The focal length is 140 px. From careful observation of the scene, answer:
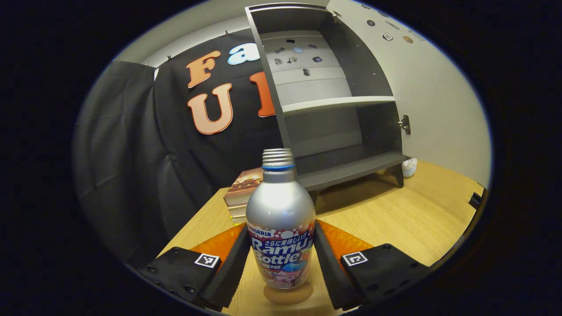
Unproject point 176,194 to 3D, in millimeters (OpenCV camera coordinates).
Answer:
(-678, 260, 715)

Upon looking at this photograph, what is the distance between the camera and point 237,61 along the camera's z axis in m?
0.655

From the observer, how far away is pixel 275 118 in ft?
2.338

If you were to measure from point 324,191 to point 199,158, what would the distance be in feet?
2.478

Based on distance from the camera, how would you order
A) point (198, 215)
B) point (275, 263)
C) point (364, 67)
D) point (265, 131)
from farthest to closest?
point (265, 131) > point (198, 215) > point (364, 67) > point (275, 263)

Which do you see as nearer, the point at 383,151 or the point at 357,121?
the point at 383,151

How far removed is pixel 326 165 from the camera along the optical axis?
0.403 m

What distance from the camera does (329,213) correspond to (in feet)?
1.196

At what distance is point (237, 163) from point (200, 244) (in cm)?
73.4

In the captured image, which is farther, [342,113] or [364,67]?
[342,113]

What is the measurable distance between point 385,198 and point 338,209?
0.160 meters

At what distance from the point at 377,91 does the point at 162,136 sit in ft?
3.872

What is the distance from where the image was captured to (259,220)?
0.098 m

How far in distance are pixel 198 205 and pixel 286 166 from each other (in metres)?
1.013

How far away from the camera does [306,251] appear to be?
0.106m

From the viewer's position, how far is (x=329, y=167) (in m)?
0.374

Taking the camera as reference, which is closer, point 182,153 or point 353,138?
point 353,138

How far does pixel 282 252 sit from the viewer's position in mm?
95

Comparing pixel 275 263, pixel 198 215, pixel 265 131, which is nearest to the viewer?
pixel 275 263

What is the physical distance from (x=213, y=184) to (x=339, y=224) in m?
0.806

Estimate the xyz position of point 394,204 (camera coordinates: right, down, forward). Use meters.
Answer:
(0.333, 0.148, 0.284)

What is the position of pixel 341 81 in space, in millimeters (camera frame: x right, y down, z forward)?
(289, -415, 513)

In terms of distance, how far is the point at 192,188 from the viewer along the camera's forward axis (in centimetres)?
82.3
